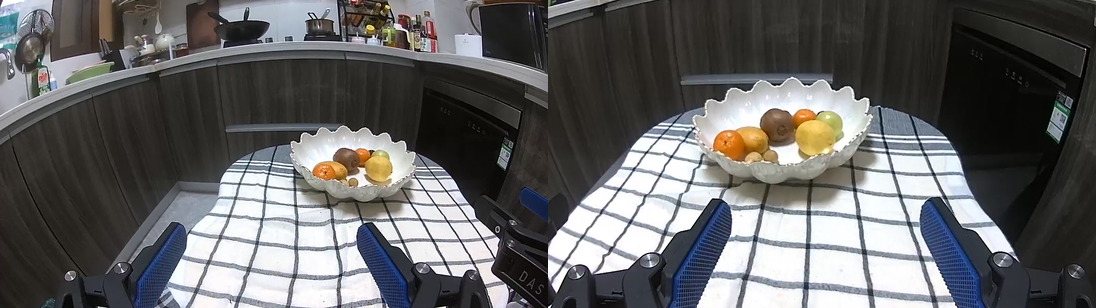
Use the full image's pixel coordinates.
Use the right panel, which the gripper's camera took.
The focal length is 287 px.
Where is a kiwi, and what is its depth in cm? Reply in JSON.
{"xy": [776, 126], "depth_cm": 45.2}
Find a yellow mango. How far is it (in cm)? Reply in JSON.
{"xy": [753, 138], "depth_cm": 42.4}
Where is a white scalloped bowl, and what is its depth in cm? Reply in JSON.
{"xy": [747, 106], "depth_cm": 53.4}
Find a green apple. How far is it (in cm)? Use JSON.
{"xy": [830, 119], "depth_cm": 46.0}
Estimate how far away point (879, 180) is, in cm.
40.0
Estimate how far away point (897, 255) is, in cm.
27.8
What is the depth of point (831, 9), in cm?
88.1
